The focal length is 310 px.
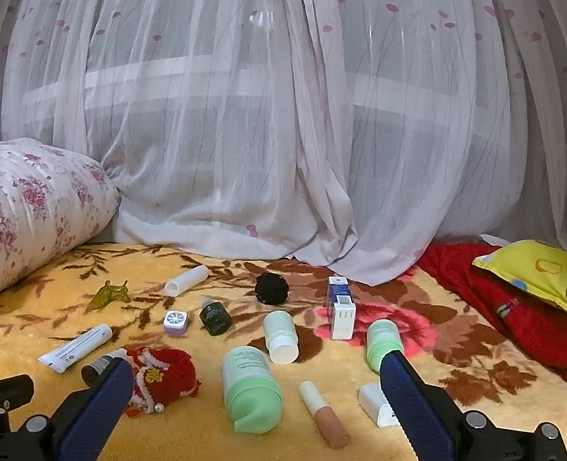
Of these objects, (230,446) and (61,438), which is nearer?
(61,438)

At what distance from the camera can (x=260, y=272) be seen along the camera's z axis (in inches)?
25.24

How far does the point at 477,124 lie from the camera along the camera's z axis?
0.628m

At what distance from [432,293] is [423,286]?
33mm

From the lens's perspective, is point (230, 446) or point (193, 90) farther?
point (193, 90)

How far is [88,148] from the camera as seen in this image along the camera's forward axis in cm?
73.3

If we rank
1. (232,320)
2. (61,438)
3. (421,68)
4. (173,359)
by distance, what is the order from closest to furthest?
(61,438), (173,359), (232,320), (421,68)

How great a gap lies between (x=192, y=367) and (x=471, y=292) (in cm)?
57.0

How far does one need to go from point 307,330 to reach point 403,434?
24.4 cm

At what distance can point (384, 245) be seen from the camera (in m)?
0.658

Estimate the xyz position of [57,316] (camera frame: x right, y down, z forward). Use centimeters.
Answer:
(-34.3, 12.1, 35.9)

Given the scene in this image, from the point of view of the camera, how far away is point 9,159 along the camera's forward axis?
43.1 cm

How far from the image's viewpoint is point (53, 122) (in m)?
0.683

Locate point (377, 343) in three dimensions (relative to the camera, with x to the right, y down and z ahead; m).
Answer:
(0.117, 0.134, 0.342)

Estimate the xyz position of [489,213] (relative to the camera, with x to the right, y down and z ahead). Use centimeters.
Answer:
(54.1, -6.5, 67.2)

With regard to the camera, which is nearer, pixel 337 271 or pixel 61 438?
pixel 61 438

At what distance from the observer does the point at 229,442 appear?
182 millimetres

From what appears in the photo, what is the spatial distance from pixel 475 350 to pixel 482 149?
516mm

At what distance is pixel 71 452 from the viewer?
0.159 ft

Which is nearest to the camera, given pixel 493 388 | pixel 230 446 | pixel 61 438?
pixel 61 438

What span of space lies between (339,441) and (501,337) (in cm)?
42.2

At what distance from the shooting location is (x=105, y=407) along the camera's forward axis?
7.2cm

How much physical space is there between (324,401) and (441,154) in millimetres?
616
